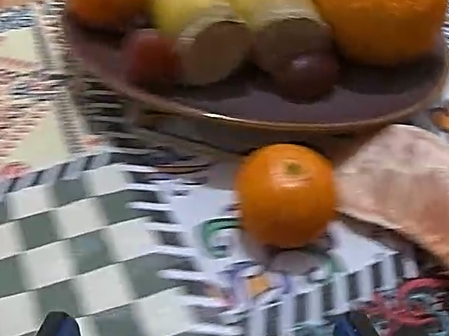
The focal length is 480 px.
Operator: A list of the two items meant to run from left to right was accidentally written right to left. Which item heads that mistaken list, the loose tangerine @ <283, 194> or the peeled pomelo segment?
Robot: the peeled pomelo segment
Operator: If a pointer moved straight across the picture from right to left, would it pass the loose tangerine @ <283, 194> before the peeled pomelo segment?
Robot: no
